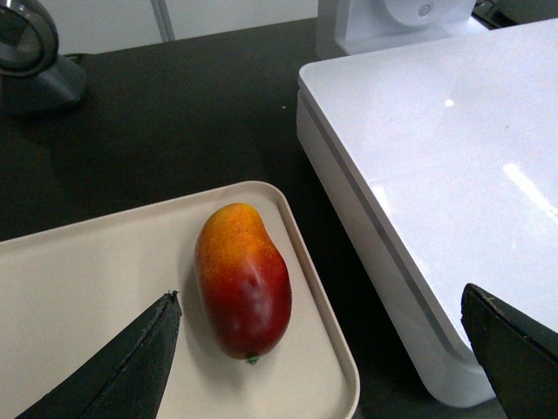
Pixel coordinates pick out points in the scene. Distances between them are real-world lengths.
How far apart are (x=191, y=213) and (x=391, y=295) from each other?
192mm

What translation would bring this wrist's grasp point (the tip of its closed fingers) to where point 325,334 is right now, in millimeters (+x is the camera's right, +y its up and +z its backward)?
(19, -62, -149)

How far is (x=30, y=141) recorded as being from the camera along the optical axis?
1.302 feet

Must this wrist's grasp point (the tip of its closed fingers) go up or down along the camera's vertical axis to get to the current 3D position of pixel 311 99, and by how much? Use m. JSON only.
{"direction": "up", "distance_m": 0.118}

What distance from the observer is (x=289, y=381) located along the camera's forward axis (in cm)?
23.3

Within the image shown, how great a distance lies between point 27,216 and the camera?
0.331m

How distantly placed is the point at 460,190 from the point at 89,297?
0.284 meters

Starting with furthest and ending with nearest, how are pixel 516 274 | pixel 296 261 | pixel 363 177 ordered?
pixel 296 261
pixel 363 177
pixel 516 274

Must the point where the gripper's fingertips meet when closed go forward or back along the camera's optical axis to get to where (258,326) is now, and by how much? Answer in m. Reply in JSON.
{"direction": "forward", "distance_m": 0.109}

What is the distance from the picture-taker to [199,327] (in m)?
0.255

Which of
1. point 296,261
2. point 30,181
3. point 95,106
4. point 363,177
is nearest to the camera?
point 363,177

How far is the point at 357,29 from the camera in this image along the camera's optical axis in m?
0.386

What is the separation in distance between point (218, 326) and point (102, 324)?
0.111 metres

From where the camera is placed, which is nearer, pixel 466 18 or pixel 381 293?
pixel 381 293

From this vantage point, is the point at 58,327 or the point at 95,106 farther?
the point at 95,106

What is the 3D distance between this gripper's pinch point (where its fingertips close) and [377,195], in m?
0.129

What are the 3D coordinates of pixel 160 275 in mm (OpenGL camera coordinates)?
(-102, -48, -284)

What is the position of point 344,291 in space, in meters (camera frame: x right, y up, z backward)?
(0.046, -0.059, -0.271)

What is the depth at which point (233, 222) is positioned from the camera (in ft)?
0.832

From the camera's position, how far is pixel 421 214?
0.207 meters

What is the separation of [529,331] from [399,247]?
12.0cm

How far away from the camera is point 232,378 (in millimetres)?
235

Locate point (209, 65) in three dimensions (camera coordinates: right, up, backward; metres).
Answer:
(-0.108, 0.214, -0.491)

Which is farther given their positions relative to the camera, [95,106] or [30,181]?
[95,106]

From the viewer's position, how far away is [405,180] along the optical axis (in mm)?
224

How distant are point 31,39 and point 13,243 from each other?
232mm

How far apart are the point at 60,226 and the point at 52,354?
123mm
